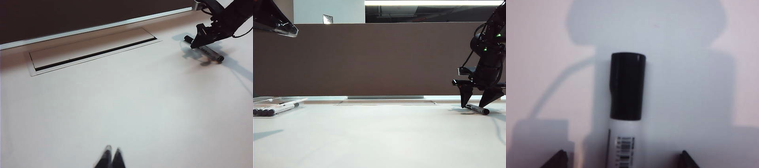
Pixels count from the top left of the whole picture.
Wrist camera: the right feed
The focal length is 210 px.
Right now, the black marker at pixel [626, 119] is 1.8 cm from the gripper tips.
